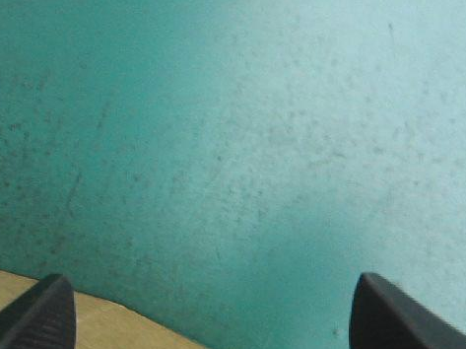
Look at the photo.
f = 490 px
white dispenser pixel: Not in the image.
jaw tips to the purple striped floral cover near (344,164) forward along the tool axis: Not visible.
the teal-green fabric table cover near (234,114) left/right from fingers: 16 millimeters right.
